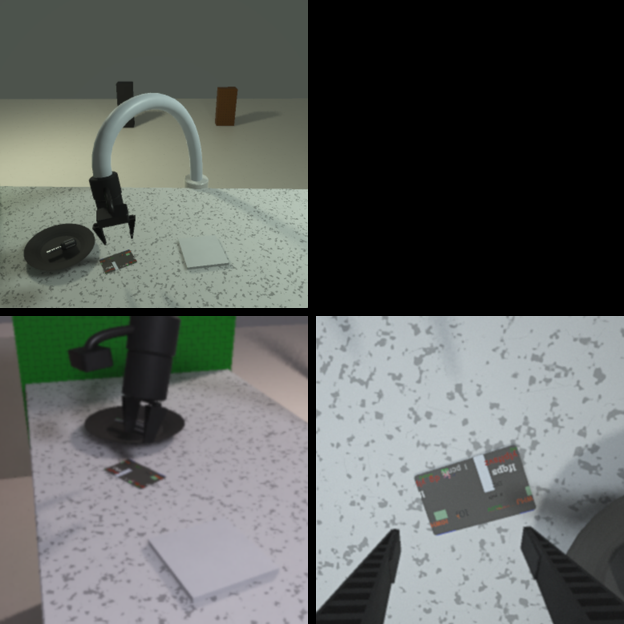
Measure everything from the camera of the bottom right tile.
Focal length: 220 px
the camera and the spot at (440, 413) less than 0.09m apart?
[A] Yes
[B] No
B
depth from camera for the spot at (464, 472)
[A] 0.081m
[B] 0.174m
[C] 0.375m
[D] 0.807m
B
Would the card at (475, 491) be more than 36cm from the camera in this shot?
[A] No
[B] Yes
A
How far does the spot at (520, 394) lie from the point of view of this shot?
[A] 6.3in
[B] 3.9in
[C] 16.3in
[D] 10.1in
A
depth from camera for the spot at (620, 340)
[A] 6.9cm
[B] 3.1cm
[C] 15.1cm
C
